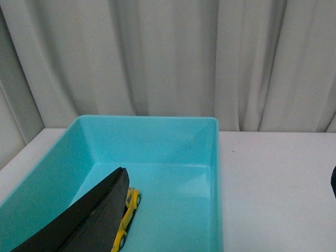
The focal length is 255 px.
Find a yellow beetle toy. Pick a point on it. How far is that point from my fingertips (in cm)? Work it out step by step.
Where the fingertips would meet: pixel (225, 169), depth ≈ 10.2 cm
Yellow beetle toy: pixel (127, 220), depth ≈ 35.1 cm
Forward = object depth − fingertip depth = 35.1 − 10.2 = 24.9 cm
Right of the fingertips ≈ -11.3 cm
Down from the fingertips ≈ 12.4 cm
Distance = √(forward² + right² + down²) = √(24.9² + (-11.3)² + 12.4²) = 30.0 cm
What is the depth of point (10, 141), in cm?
48.4
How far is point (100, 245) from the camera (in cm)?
7.9
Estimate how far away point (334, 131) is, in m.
0.558
